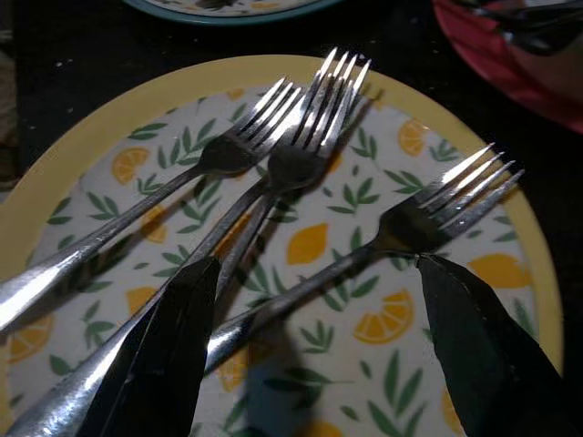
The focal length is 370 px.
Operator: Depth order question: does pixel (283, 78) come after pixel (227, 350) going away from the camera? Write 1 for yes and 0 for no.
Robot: 1
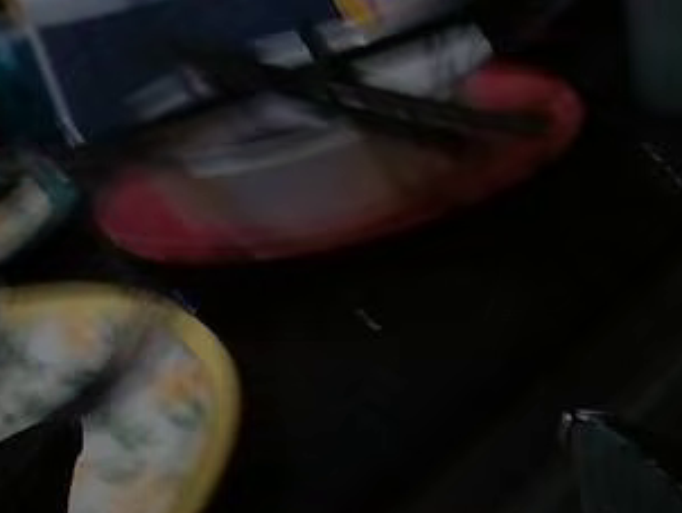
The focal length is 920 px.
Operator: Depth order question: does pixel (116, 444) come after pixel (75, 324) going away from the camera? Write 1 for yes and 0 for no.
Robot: 0
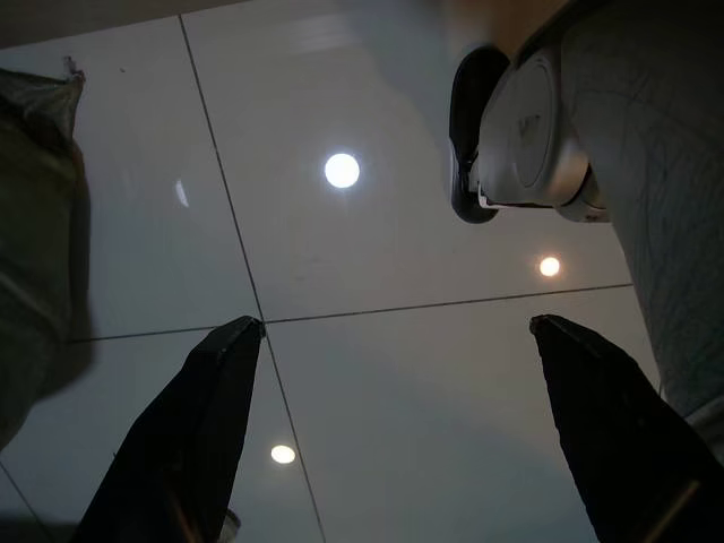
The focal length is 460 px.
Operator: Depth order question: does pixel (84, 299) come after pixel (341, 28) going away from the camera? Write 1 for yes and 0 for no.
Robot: 1
